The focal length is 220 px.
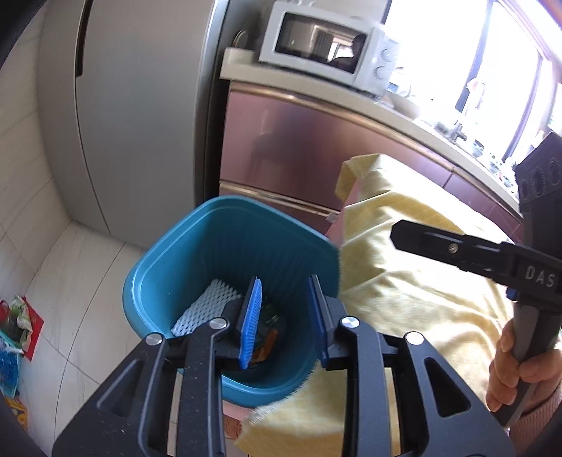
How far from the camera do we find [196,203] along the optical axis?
641mm

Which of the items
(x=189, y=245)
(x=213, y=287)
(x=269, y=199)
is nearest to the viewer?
(x=189, y=245)

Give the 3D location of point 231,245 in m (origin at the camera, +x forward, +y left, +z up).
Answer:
(0.290, 0.071, -0.025)

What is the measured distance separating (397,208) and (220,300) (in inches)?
10.72

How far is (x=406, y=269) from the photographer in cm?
17.0

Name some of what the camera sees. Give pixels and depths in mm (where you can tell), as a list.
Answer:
- teal plastic bin (196, 246): 254 mm
- microwave (326, 42)
- white foam net sleeve (204, 309)
- orange scrap (268, 342)
- grey fridge (133, 105): 409 mm

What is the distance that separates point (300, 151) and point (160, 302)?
51.0cm

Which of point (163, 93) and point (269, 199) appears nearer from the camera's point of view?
point (163, 93)

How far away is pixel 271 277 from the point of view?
0.30 metres

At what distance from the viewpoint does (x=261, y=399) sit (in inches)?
4.71

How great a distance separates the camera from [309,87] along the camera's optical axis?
1.475 ft

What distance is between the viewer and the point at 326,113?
491 mm

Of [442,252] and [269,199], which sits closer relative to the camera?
[442,252]

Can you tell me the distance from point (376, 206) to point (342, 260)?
0.08 m

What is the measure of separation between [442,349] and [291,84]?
1.871 ft

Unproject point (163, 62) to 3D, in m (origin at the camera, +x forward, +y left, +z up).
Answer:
(0.337, 0.280, 0.386)

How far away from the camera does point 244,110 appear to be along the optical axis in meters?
0.51

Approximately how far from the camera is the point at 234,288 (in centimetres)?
32.3
